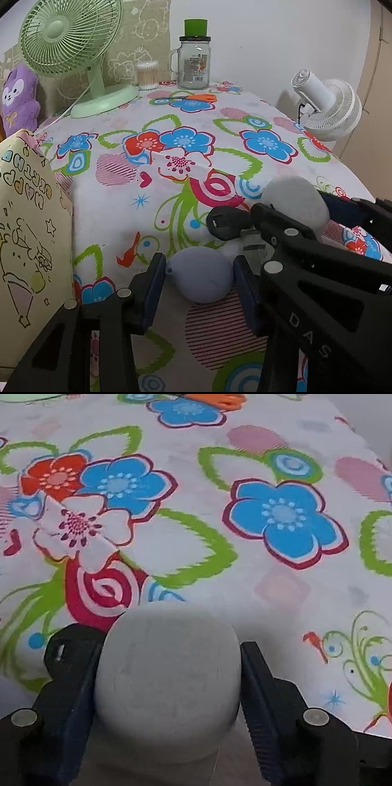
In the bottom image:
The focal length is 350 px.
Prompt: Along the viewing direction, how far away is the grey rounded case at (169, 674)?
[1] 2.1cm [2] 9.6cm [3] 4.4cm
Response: 2

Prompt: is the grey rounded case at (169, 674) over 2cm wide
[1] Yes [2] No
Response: 1

